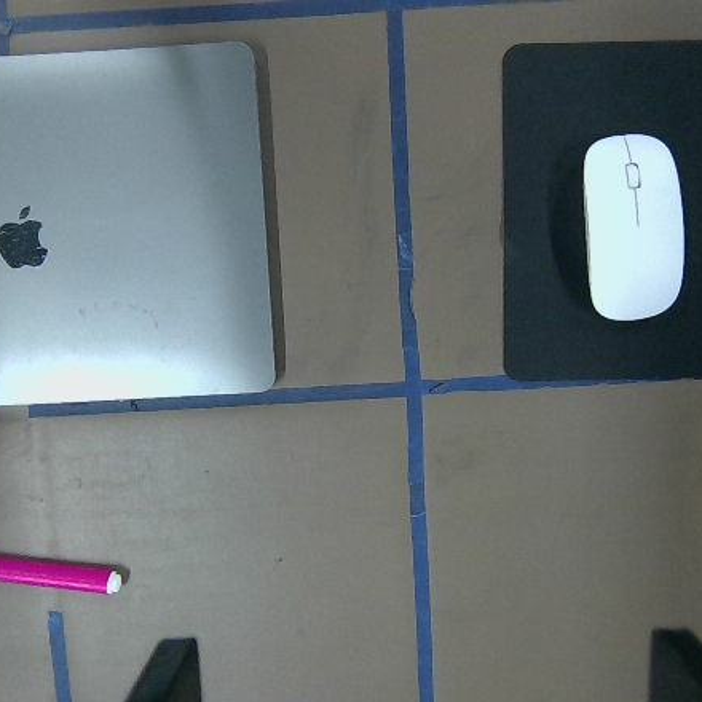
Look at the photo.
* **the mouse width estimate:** 5.8 cm
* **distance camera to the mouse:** 44.2 cm
